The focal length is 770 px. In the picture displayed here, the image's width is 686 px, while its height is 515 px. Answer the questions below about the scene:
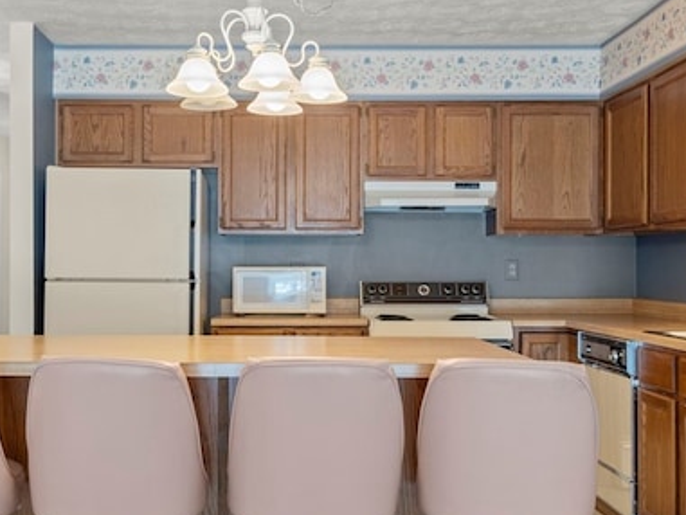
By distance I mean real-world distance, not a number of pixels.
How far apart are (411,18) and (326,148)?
90 cm

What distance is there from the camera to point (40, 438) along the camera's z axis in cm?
182

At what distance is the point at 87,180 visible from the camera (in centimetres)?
401

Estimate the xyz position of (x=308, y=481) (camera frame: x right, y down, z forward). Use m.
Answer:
(-0.08, 0.53, 1.83)

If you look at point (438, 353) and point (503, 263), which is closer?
point (438, 353)

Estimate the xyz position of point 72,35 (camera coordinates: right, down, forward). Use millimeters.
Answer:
(-1486, -1223, 4191)

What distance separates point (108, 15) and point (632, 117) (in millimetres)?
2769

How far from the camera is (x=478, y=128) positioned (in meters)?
4.57

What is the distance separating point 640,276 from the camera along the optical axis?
4.84 m

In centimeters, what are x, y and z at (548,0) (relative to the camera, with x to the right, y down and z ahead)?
(98, -123, 379)

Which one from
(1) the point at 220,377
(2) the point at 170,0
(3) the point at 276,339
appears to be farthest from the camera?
(2) the point at 170,0

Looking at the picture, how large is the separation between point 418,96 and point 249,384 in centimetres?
311

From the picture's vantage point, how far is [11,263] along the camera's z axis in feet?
13.3

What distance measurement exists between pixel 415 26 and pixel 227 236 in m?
1.68

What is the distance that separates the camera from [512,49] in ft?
15.0

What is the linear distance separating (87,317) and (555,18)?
2.87 metres

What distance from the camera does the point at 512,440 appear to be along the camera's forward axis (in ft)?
5.96

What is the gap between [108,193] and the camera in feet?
13.2

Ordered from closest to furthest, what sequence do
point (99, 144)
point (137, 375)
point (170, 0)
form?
point (137, 375)
point (170, 0)
point (99, 144)

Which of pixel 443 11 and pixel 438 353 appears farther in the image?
pixel 443 11

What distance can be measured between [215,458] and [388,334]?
207 cm

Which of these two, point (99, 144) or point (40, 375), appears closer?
point (40, 375)

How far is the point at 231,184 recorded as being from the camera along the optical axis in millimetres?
4505
